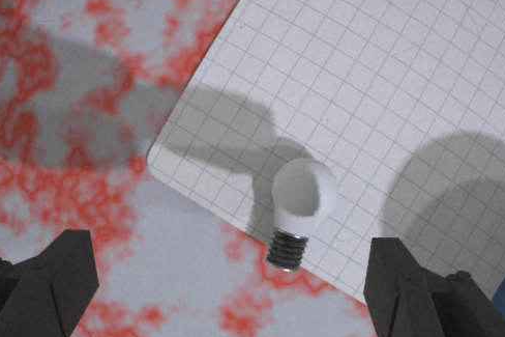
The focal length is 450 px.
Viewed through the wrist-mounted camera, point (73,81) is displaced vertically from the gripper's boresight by 50 mm up.
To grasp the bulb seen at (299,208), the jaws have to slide right.
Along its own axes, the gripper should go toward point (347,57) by 51 mm to the right and 60 mm up.
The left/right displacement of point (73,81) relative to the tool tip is 90 mm to the left.
